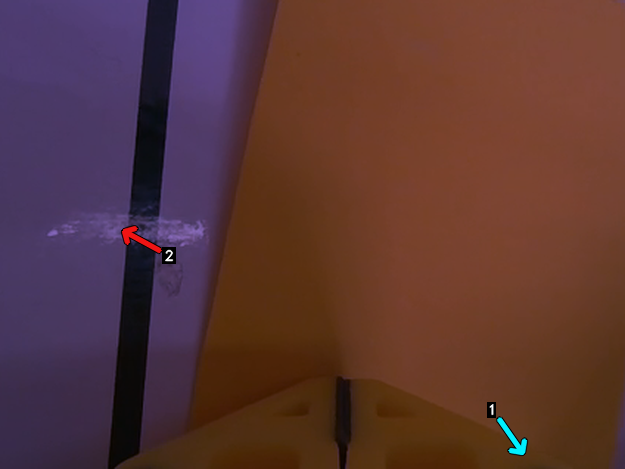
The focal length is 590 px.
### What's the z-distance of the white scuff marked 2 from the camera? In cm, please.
7.7 centimeters

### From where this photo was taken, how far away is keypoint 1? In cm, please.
6.9 centimeters

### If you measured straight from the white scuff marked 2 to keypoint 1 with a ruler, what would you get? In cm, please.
5.6 centimeters

